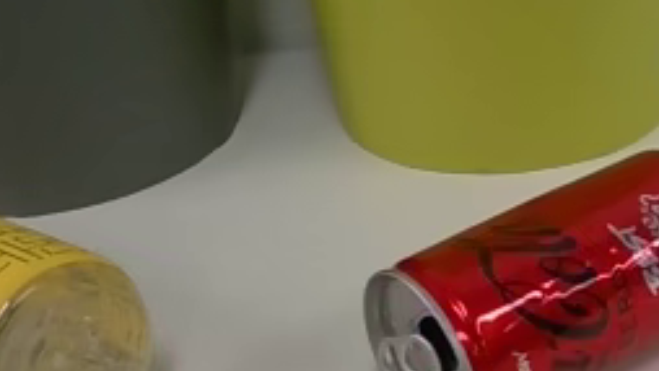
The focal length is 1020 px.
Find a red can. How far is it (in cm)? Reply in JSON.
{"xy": [478, 333], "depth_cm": 25.4}
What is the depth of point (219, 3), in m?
0.464
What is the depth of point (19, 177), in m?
0.432
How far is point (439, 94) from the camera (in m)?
0.406
